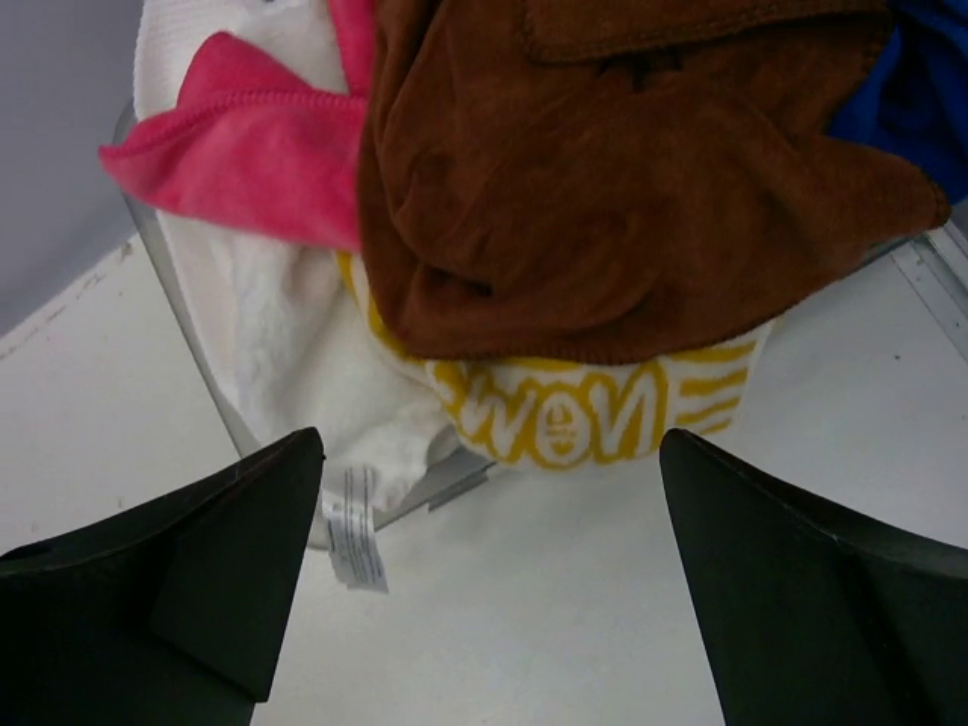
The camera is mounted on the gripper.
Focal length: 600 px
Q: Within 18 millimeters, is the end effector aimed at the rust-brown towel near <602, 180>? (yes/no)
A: No.
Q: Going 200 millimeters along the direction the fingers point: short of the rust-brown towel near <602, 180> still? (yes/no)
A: No.
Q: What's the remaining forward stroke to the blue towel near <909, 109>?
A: Approx. 147 millimeters.
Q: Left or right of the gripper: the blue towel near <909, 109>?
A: Right.
